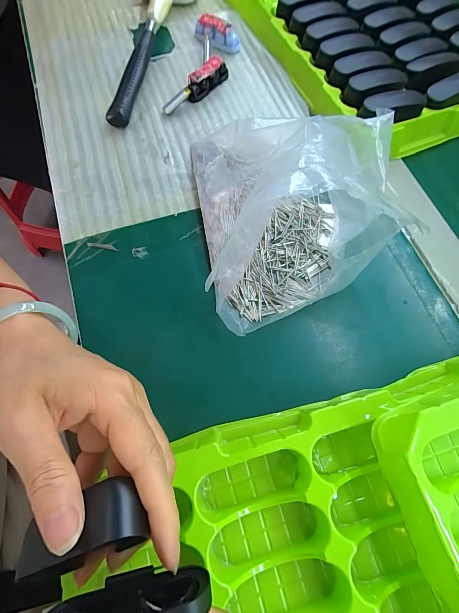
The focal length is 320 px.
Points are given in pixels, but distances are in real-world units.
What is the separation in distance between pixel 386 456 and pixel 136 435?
0.146 m

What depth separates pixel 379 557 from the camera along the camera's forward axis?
0.672ft

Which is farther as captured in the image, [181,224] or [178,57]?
[178,57]

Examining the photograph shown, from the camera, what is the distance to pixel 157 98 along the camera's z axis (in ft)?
1.129

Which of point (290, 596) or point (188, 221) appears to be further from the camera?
point (188, 221)

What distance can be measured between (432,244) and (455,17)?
0.909 ft

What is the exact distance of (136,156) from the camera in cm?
31.9

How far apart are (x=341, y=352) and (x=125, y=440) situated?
0.175 meters

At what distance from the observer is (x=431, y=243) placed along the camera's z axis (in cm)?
28.8

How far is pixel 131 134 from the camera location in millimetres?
331

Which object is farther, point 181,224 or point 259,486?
point 181,224

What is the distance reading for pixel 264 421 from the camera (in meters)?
0.230

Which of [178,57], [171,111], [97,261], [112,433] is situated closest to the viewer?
[112,433]

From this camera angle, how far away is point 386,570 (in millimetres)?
200

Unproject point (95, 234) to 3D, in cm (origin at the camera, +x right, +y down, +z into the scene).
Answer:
(-12.0, -6.5, 29.0)

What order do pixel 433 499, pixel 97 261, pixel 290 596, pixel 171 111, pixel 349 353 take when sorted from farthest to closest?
pixel 171 111, pixel 97 261, pixel 349 353, pixel 290 596, pixel 433 499

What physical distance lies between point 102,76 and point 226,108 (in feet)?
0.472

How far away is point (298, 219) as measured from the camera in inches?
11.34

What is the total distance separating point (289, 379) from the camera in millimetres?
253

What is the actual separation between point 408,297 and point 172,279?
198 mm

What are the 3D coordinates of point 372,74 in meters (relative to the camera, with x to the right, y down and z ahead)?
(0.133, -0.216, 0.303)

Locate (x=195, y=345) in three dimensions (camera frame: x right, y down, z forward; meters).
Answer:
(-0.027, 0.031, 0.255)

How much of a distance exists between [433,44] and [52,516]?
19.57 inches
